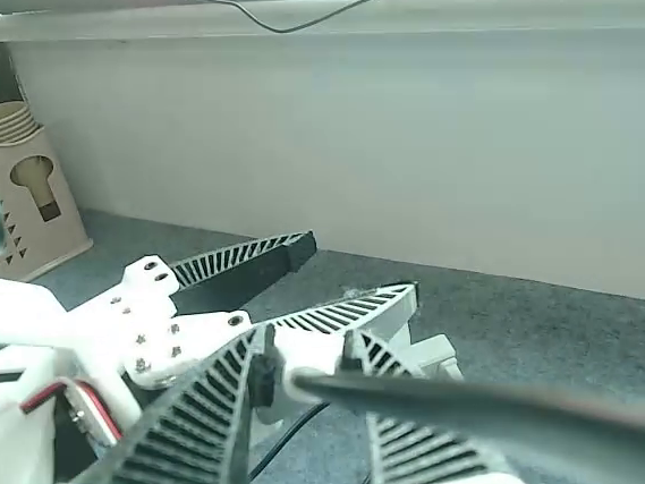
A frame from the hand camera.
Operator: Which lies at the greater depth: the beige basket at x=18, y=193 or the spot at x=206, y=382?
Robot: The beige basket at x=18, y=193 is further.
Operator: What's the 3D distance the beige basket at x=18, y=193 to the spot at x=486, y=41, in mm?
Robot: It's about 494 mm.
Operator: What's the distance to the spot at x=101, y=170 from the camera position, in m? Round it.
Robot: The spot at x=101, y=170 sits about 0.67 m away.
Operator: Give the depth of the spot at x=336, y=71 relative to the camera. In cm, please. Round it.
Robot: Around 48 cm.
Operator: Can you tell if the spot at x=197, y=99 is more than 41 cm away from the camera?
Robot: yes
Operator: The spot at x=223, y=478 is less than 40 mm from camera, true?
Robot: no
